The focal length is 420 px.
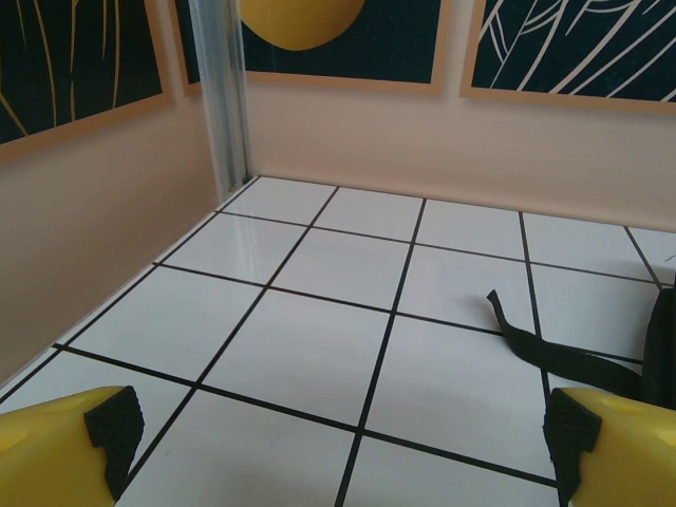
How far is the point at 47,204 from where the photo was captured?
301 mm

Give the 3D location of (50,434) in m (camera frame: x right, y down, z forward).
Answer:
(-0.048, 0.030, 0.070)

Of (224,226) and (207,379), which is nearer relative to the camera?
(207,379)

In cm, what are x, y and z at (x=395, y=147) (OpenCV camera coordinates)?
(6.8, -12.5, 48.1)

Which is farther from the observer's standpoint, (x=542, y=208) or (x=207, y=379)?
(x=542, y=208)

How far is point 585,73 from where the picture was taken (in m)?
0.394

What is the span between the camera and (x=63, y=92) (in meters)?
0.311

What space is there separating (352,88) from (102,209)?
28.3 centimetres

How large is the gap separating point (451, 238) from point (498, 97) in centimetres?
16.0

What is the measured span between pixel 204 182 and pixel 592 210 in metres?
0.436

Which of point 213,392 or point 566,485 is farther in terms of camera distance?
point 213,392

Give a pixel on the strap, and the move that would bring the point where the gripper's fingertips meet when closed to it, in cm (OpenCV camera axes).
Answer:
(549, 354), offset (13.5, 2.8, 17.0)

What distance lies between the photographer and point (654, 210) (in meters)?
0.433

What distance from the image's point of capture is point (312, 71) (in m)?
0.466

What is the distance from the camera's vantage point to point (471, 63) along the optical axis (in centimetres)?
41.8

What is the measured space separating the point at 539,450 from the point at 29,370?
0.296m

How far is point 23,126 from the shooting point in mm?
284

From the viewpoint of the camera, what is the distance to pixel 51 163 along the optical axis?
304 millimetres
